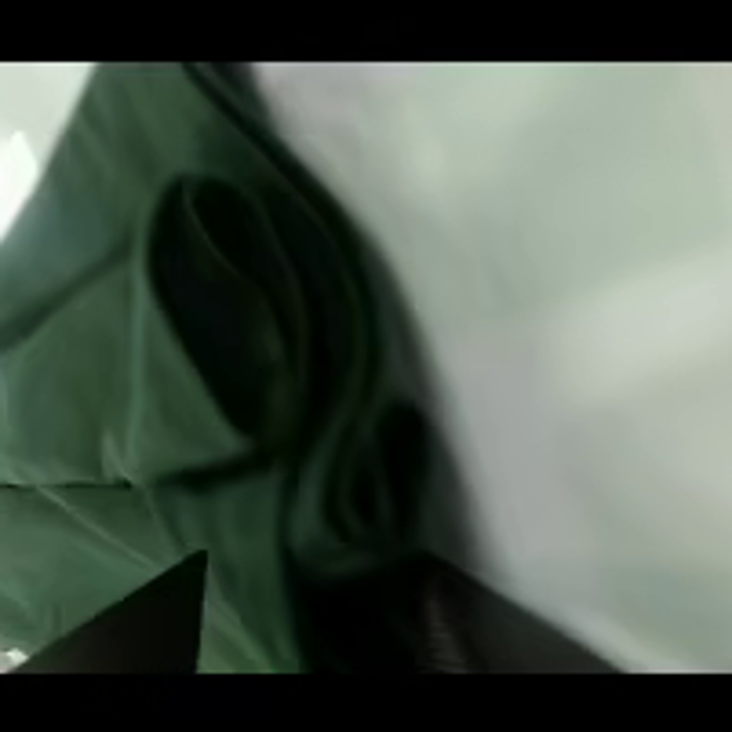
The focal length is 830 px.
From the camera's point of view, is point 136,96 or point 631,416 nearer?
point 631,416

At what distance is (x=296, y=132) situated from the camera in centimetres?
16.6

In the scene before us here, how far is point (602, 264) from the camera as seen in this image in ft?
0.422

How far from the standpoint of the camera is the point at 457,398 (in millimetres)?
159

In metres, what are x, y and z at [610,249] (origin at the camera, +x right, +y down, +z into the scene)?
(0.036, -0.017, 0.127)

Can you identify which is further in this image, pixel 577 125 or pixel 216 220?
pixel 216 220

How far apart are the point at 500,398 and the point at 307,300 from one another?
0.147ft

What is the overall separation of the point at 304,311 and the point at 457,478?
4.6 cm

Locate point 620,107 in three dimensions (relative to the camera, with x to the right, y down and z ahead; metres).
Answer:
(0.034, -0.035, 0.119)

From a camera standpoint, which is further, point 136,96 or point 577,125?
point 136,96

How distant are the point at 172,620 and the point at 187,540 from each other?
6.6 centimetres

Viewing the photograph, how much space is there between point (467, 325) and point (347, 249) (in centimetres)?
3.0

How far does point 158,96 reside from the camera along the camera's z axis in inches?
7.17

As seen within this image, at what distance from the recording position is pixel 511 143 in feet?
0.435

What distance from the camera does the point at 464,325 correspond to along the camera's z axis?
0.499 ft

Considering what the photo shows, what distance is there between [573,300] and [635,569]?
48mm

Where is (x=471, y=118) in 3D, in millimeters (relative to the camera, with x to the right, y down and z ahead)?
(17, -39, 136)

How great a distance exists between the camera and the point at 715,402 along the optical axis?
0.405 feet

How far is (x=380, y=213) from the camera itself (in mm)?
157

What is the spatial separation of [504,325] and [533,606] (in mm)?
58

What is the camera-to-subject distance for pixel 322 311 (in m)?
0.170
